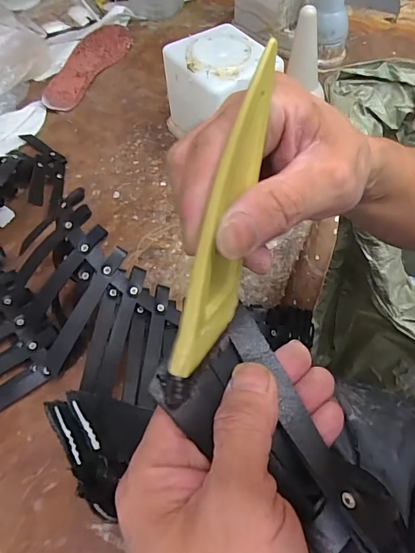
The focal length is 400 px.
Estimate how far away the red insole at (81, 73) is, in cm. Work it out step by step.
Edges: (125, 27), (47, 108)
Physical size ≈ 18.1 cm
Apparent size = √((125 - 47)² + (108 - 27)²) = 112 px
Depth = focal length × physical size / apparent size = 400 × 18.1 / 112 = 64.6 cm
